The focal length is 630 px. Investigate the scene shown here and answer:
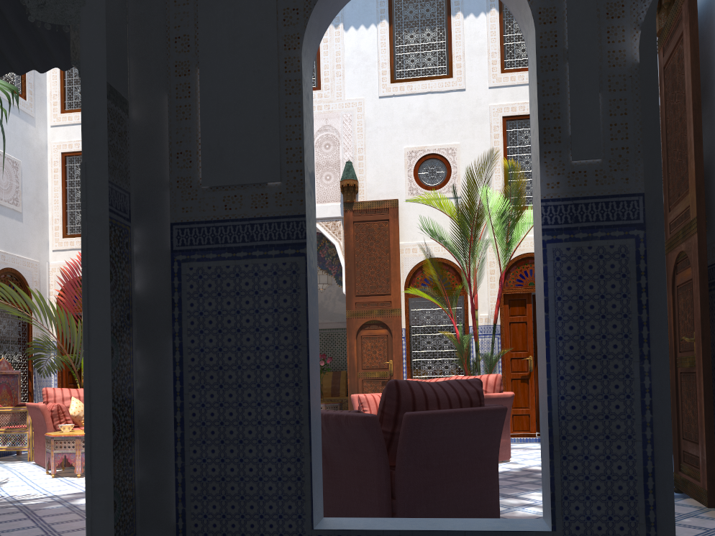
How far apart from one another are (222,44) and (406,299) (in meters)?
4.65

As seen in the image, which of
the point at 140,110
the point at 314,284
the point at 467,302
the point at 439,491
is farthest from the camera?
the point at 467,302

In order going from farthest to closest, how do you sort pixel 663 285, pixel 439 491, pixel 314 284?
pixel 439 491 → pixel 314 284 → pixel 663 285

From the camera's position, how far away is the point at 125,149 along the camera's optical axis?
6.82 ft

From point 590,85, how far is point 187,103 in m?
1.23

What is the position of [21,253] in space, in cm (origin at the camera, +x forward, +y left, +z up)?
(672, 353, 15)

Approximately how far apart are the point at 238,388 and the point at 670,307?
256cm

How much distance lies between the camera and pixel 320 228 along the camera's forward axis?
22.3ft

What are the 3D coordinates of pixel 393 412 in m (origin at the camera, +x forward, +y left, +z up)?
(2.49, -0.14, -0.58)

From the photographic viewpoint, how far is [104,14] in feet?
6.13

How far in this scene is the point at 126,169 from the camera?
2077mm

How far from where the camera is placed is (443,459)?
2.51 m

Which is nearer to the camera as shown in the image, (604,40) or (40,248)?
(604,40)

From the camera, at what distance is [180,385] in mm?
1953

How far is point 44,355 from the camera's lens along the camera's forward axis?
6488 mm

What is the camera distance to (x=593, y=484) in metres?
1.74

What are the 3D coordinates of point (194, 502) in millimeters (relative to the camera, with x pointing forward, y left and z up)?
(1884, 511, -729)

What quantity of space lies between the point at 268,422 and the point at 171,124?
3.28 ft

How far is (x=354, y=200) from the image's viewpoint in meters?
6.73

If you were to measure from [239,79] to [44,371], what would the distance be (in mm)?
5903

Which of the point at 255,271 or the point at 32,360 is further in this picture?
the point at 32,360

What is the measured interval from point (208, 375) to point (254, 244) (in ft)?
1.42

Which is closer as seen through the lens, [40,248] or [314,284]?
[314,284]
